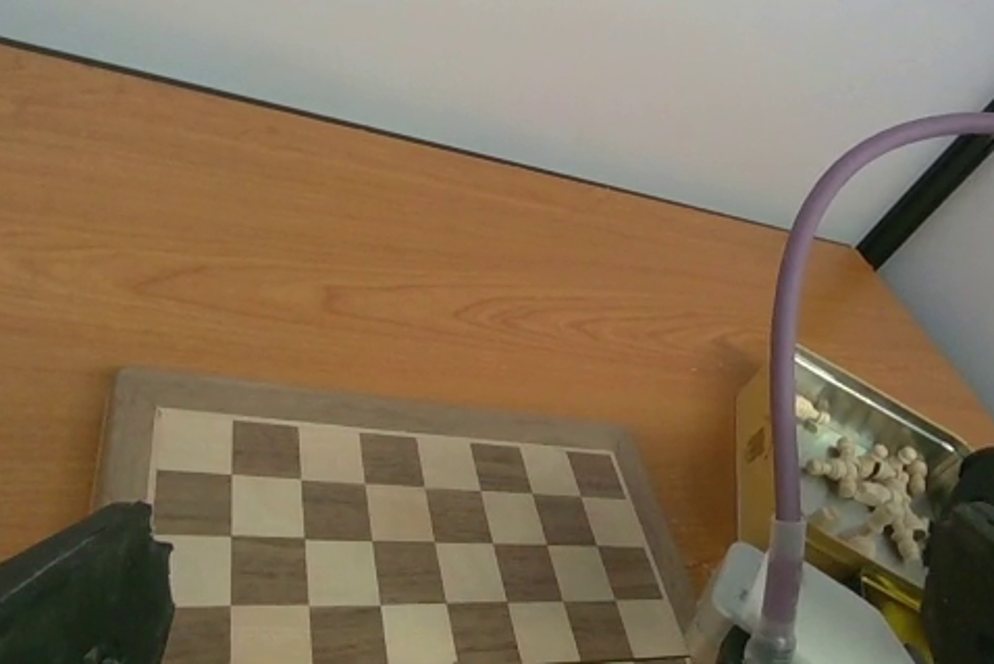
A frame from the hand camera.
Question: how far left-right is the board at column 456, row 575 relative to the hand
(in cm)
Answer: left: 4.0 cm

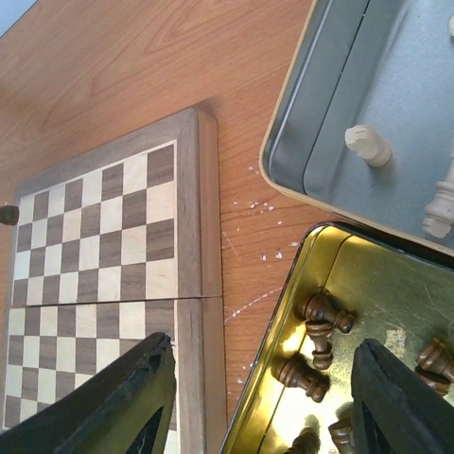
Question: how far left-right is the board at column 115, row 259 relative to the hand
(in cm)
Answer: left: 12.5 cm

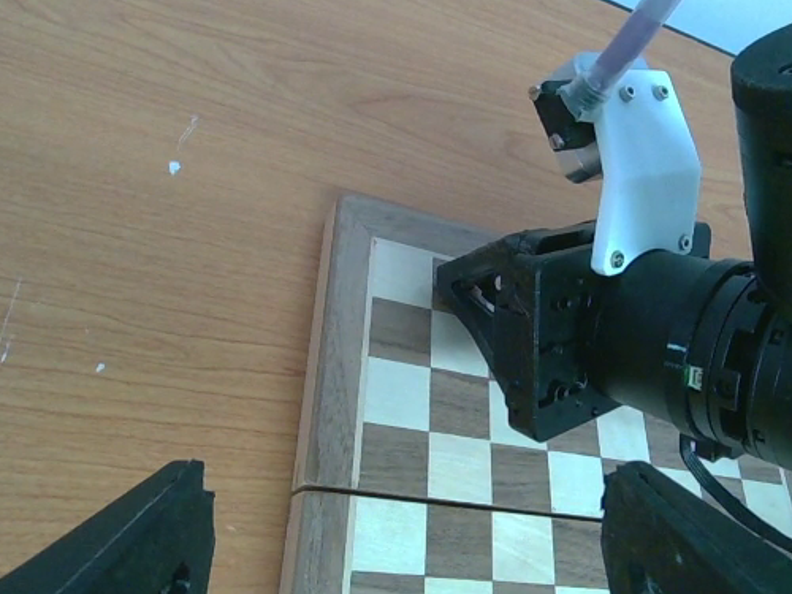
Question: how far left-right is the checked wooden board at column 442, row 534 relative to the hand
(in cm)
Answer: right: 1.5 cm

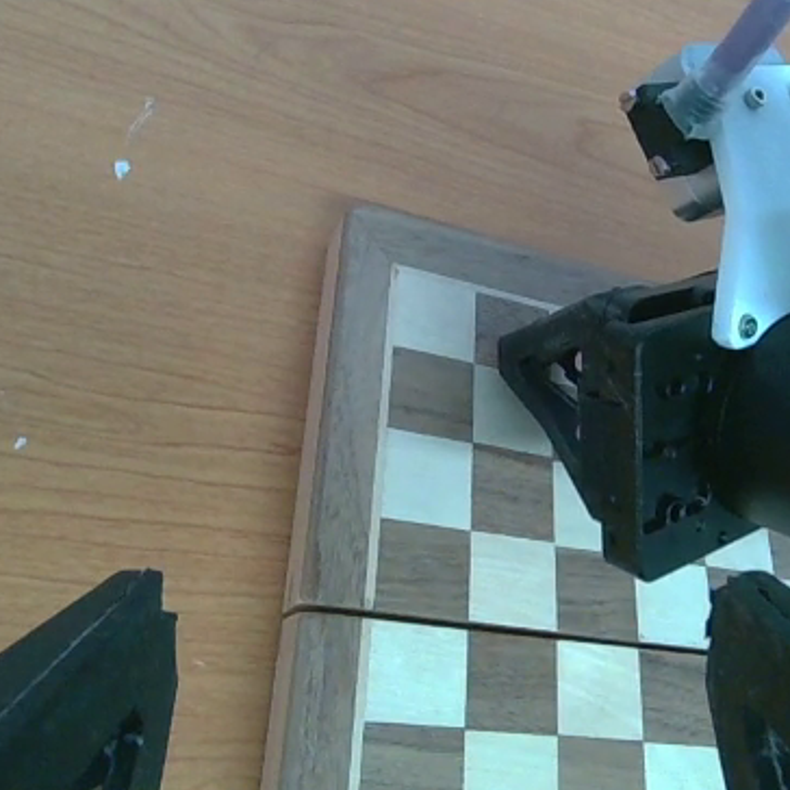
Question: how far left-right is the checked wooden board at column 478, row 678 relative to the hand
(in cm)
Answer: right: 1.1 cm

